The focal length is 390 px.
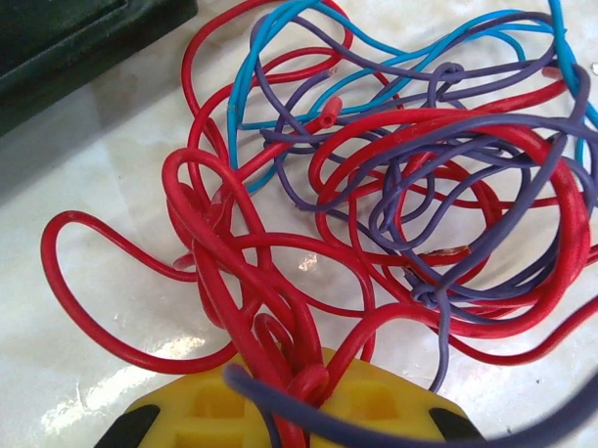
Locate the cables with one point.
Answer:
[395,184]

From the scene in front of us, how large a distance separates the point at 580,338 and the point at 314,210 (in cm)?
9.0

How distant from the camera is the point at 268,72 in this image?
0.119 metres

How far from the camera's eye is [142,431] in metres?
0.056

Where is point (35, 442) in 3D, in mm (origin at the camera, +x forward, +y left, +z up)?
(92, 65, -54)

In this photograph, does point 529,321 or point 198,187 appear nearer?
point 529,321

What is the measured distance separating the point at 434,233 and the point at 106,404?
0.332 ft

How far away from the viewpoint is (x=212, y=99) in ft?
0.353

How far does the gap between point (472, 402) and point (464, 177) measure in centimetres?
6.3

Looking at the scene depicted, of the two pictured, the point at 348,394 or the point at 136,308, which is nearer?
the point at 348,394

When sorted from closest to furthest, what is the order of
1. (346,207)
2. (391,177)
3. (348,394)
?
1. (348,394)
2. (391,177)
3. (346,207)

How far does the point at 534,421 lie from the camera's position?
0.356 ft

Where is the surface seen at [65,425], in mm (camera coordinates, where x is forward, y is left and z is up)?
(93, 58, -50)

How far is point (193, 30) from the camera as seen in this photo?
0.118 metres

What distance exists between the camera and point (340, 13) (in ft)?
0.407

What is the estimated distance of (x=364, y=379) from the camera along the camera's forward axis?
73mm

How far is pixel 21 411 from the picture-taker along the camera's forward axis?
93 mm

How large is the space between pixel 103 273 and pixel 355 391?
0.237ft
